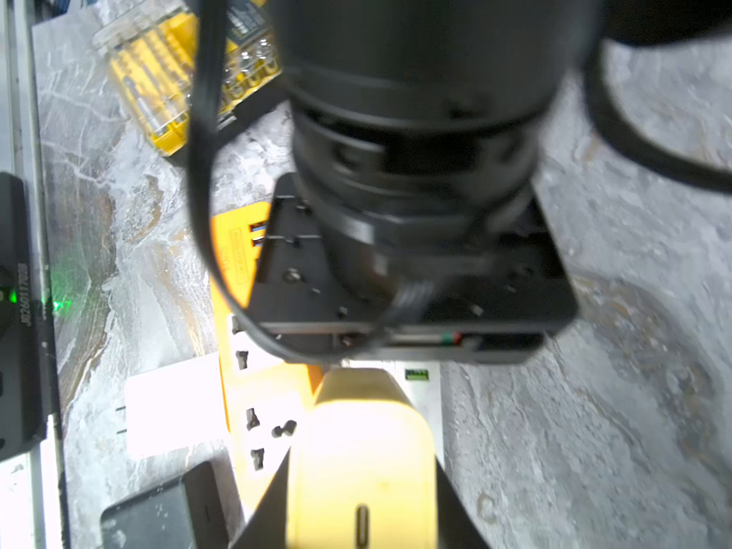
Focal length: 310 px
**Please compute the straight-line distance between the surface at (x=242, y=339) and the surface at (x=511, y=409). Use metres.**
0.17

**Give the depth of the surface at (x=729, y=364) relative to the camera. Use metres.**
0.19

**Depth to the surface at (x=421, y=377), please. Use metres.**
0.20

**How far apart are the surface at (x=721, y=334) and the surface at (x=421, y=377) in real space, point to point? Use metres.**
0.19

